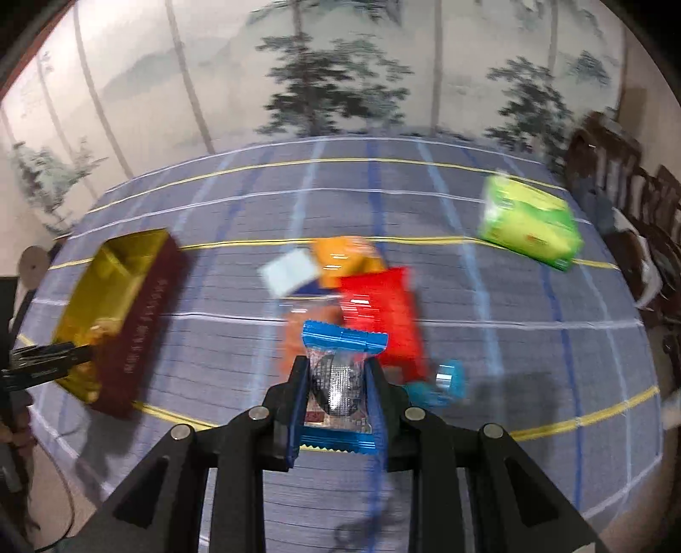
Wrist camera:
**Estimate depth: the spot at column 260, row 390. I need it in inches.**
~8.0 inches

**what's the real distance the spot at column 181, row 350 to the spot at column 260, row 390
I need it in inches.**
~3.9 inches

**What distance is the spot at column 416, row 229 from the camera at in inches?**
~11.7 inches

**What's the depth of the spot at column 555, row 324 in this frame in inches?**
~8.1 inches

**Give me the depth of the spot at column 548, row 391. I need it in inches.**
~6.7 inches

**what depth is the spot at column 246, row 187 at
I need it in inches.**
~15.6 inches

